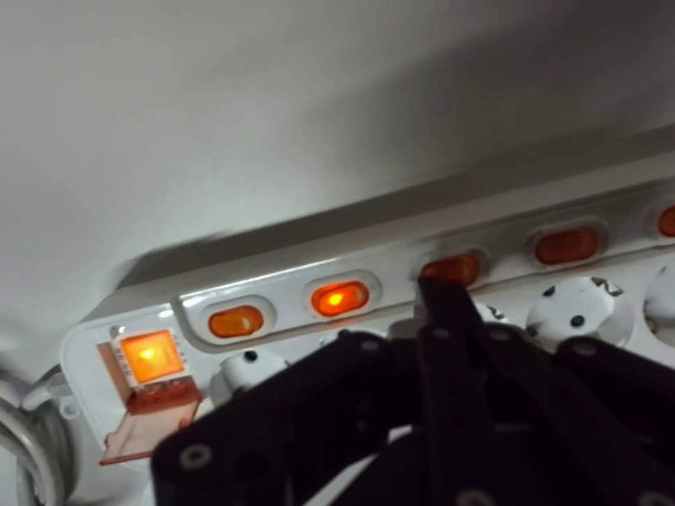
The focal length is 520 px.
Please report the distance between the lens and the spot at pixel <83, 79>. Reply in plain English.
208 mm from the camera.

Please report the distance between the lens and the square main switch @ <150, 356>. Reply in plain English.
210 mm from the camera.

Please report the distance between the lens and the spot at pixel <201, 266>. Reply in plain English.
233 mm from the camera.

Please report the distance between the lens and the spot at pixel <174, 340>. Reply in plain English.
207 mm from the camera.

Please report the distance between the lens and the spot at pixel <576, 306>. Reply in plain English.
200 mm from the camera.

